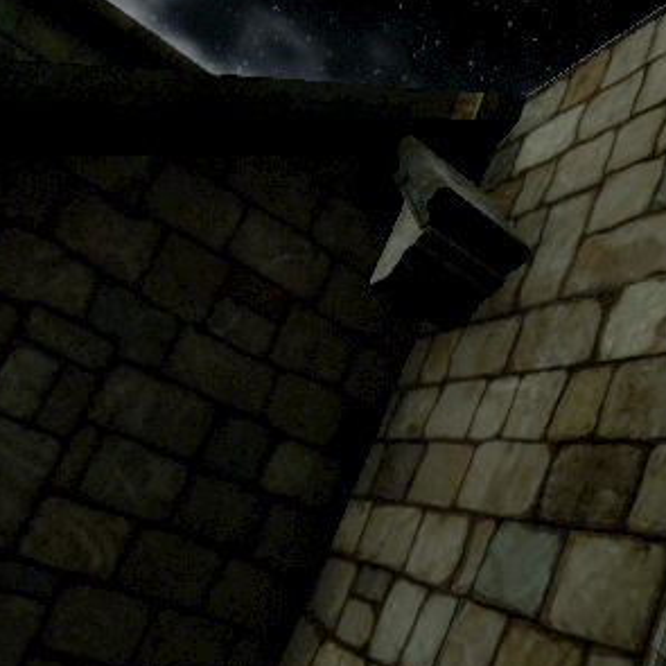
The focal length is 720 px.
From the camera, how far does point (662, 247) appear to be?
282cm

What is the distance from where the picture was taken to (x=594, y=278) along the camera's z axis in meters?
3.15

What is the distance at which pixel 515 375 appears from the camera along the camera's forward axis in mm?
3331

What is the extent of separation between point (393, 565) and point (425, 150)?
247cm

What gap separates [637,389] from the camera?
8.27 ft

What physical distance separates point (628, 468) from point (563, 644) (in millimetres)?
654

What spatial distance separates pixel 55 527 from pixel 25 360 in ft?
2.63

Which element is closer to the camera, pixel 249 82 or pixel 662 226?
pixel 662 226

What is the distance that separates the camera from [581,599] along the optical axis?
224 centimetres

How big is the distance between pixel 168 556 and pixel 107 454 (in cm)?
60

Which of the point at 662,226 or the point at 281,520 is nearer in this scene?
the point at 662,226

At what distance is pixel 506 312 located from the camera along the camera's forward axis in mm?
3745

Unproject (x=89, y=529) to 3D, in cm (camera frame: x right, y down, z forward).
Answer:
(-116, 98, 377)

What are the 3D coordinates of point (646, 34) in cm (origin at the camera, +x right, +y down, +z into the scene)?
(169, -159, 388)

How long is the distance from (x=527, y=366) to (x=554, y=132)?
5.66 ft

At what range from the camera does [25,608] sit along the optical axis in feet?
11.9

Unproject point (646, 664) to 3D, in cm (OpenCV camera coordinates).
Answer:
(91, 97, 188)

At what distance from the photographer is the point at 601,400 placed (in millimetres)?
2673

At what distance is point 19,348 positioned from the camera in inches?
149

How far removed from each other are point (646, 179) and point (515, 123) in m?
1.83
